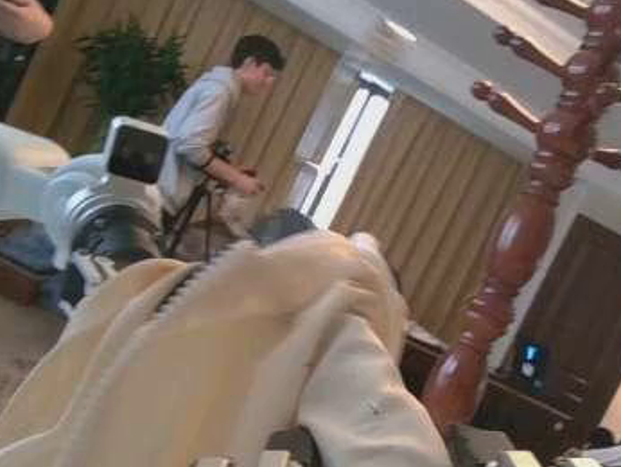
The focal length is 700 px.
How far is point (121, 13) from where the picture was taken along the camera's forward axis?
4789mm

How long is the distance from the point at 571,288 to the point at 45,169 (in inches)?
187.50

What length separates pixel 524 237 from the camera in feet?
3.239

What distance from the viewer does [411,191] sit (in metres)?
5.388

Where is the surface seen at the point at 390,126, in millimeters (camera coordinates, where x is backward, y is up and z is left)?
(-5324, 794, -607)

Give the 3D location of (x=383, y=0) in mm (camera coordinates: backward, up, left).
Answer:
(-4187, 1352, -431)

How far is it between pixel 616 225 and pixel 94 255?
16.919 feet

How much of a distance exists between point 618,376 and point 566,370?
1.279 feet

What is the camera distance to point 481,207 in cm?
549.9

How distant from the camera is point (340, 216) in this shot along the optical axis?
5.273 meters

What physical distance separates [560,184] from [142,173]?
25.99 inches

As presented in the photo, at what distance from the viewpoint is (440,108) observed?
511.0 cm

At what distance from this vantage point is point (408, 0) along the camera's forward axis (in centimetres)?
398.6

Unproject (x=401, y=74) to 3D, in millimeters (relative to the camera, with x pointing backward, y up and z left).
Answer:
(-4681, 1038, -603)

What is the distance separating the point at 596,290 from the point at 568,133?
4.308m

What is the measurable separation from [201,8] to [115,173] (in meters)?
4.651

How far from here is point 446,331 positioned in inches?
214.03

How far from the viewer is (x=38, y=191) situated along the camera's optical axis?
606 millimetres
